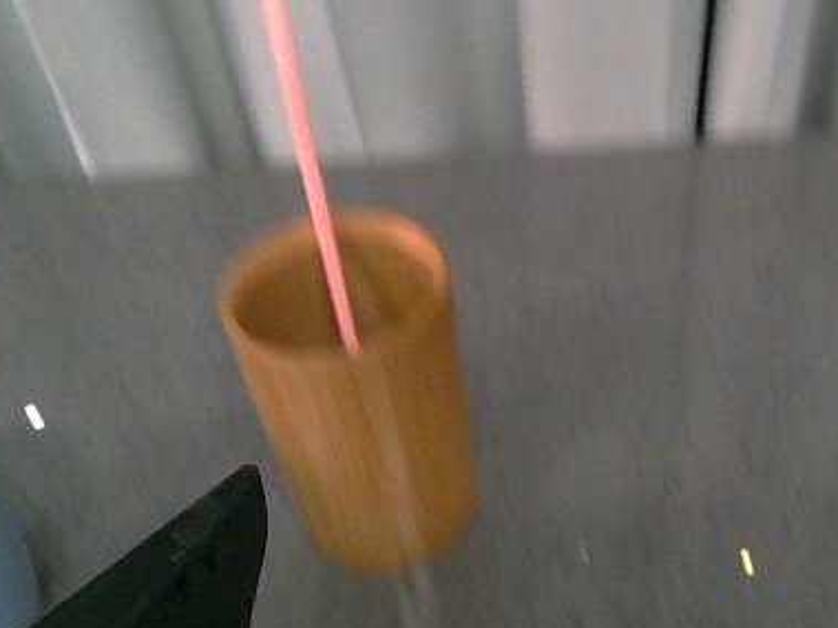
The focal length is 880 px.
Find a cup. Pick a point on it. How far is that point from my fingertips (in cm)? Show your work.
Where the fingertips would meet: at (610, 491), depth ≈ 10.0 cm
Cup: at (370, 425), depth ≈ 30.3 cm
Forward = object depth - fingertip depth = 30.3 - 10.0 = 20.3 cm
Right of the fingertips ≈ -6.7 cm
Down from the fingertips ≈ 2.3 cm
Straight-line distance = √(forward² + right² + down²) = √(20.3² + (-6.7)² + 2.3²) = 21.5 cm
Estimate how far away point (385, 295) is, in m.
0.36
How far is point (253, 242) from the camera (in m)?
0.55
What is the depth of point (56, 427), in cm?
43.6
